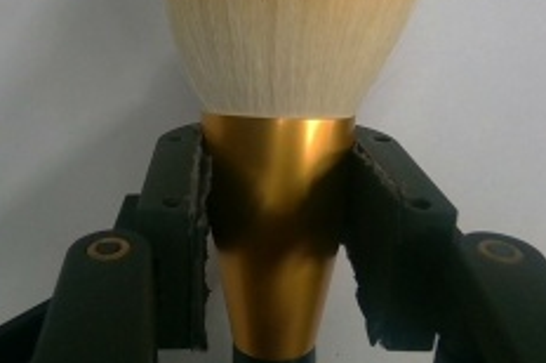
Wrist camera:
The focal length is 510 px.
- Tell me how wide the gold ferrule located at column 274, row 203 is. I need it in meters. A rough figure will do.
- That'd be about 0.02 meters.
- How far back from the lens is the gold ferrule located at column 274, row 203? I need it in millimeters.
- It's about 80 millimeters away.
